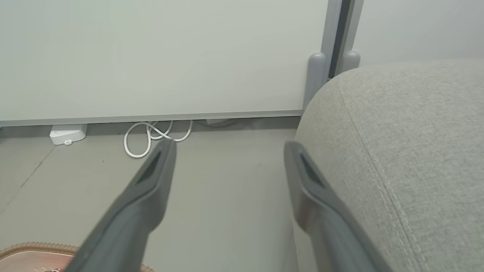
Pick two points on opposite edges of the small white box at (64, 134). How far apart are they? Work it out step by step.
True size ≈ 9.9 cm
Endpoints: (49, 135), (85, 134)
Size in the image = √((85 - 49)² + (135 - 134)²) = 36 px
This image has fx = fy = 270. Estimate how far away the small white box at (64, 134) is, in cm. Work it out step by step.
Depth = focal length × true size / size in the image = 270 × 9.9 / 36 = 74.2 cm
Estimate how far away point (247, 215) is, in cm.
58.2
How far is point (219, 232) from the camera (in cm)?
55.4
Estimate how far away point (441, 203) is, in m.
0.178
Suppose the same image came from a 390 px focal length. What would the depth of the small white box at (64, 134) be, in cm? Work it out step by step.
Depth = focal length × true size / size in the image = 390 × 9.9 / 36 = 107.2 cm
